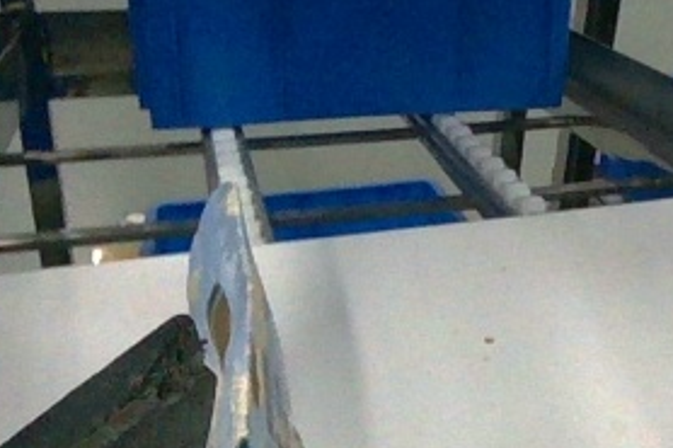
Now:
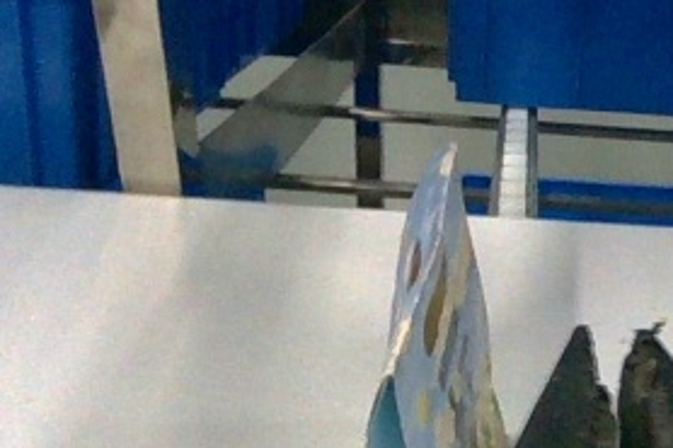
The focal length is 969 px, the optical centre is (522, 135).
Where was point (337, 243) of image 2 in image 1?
[65, 308]
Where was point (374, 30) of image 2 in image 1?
[36, 63]
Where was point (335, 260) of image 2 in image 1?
[68, 328]
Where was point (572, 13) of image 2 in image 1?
[267, 23]
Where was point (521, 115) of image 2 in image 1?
[228, 135]
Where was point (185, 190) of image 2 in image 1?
out of view
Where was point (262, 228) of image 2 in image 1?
out of view
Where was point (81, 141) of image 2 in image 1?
out of view
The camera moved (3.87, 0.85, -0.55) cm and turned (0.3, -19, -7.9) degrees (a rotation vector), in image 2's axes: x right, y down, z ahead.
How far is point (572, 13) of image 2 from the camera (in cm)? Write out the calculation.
Match in image 1: (267, 23)
Lens distortion: small
With the camera's turn undone = (267, 23) rotated by (-0.3, 19, 7.9) degrees = (610, 20)
Shift in x = 610 − 572 = 38 px
Pixels from centre = 610 − 522 = 88 px
Depth = (focal length × move right − pixels from centre × move ahead) ÷ shift = (969 × 3.87 − 88 × (-0.55)) ÷ 38 = (3750.03 − (-48.4)) ÷ 38 = 3798.43 ÷ 38 = 100.0 cm
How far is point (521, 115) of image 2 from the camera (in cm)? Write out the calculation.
Match in image 1: (228, 135)
Lens distortion: small
With the camera's turn undone = (228, 135) rotated by (-0.3, 19, 7.9) degrees = (559, 123)
Shift in x = 559 − 521 = 38 px
Pixels from centre = 559 − 522 = 37 px
Depth = (focal length × move right − pixels from centre × move ahead) ÷ shift = (969 × 3.87 − 37 × (-0.55)) ÷ 38 = (3750.03 − (-20.35)) ÷ 38 = 3770.38 ÷ 38 = 99.2 cm
